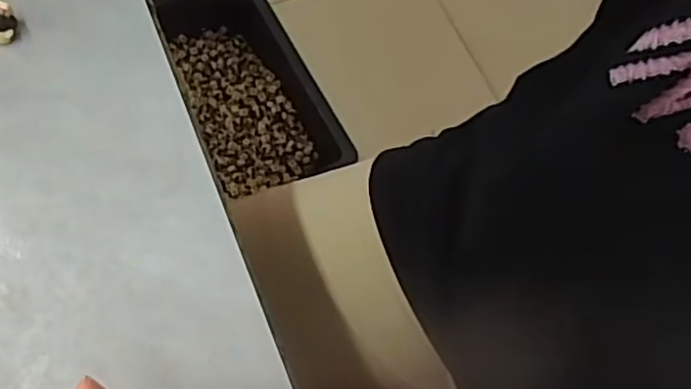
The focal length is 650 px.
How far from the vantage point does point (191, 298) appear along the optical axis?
0.23 metres

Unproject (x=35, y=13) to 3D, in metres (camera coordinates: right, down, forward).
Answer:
(-0.134, -0.079, 0.269)

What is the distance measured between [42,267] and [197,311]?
0.06 meters

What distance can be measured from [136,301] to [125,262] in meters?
0.02

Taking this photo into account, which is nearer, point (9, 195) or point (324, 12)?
point (9, 195)

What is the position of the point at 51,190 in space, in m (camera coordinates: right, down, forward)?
(-0.114, -0.002, 0.236)

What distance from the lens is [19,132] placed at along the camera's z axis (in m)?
0.24

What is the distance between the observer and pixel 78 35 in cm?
26.8

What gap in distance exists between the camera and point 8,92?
24.9cm

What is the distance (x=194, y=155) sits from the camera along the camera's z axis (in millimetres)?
254

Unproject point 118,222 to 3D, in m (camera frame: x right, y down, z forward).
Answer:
(-0.086, 0.010, 0.235)

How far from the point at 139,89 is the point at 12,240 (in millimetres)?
81

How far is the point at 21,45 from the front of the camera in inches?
10.17

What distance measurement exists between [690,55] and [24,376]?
0.838 feet

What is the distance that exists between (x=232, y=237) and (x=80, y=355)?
0.07 m

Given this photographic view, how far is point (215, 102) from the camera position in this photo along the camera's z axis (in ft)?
3.56

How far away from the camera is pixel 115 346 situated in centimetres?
21.4

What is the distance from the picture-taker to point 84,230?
9.12 inches

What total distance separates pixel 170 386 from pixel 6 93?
138mm

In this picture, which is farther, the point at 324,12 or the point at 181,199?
the point at 324,12
